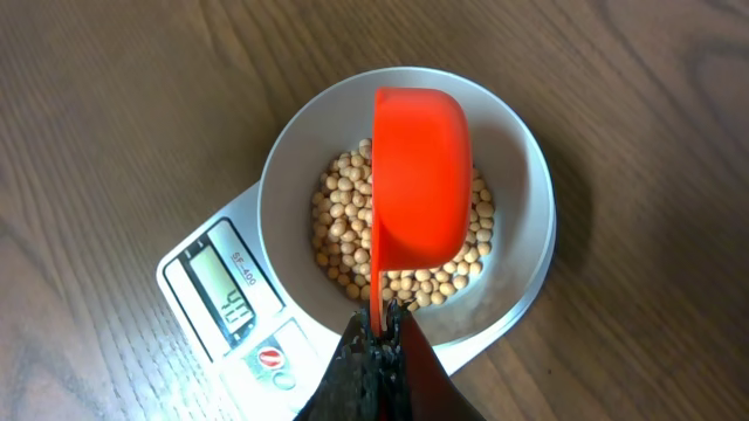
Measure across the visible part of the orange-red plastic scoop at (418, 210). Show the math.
True span ≈ 2.7 cm
Edges: (373, 210), (469, 212)
Span in pixels = √((469 − 373)² + (212 − 210)²) = 96 px
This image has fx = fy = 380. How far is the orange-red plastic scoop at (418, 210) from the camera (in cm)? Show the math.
Depth = focal length × true span ÷ span in pixels = 380 × 2.7 ÷ 96 = 10.7 cm
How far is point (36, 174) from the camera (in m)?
0.276
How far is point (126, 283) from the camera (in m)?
0.250
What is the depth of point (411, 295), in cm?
18.3
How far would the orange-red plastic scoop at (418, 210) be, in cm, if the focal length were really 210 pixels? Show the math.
Depth = focal length × true span ÷ span in pixels = 210 × 2.7 ÷ 96 = 5.9 cm
